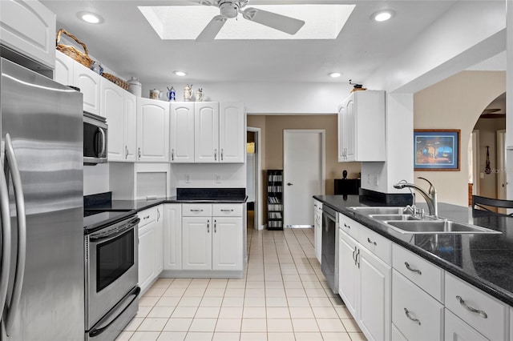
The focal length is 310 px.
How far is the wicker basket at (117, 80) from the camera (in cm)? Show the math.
Edges: (102, 72), (129, 87)
True span ≈ 32.2 cm
Span in pixels = √((129 − 102)² + (87 − 72)²) = 31 px
Depth = focal length × true span / span in pixels = 310 × 32.2 / 31 = 322.0 cm
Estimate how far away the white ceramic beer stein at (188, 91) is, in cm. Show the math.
Edges: (188, 84), (188, 101)
True span ≈ 22.2 cm
Span in pixels = 101 − 84 = 17 px
Depth = focal length × true span / span in pixels = 310 × 22.2 / 17 = 404.8 cm
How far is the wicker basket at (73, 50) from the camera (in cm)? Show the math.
Edges: (56, 37), (93, 62)
True span ≈ 35.8 cm
Span in pixels = √((93 − 56)² + (62 − 37)²) = 45 px
Depth = focal length × true span / span in pixels = 310 × 35.8 / 45 = 246.6 cm
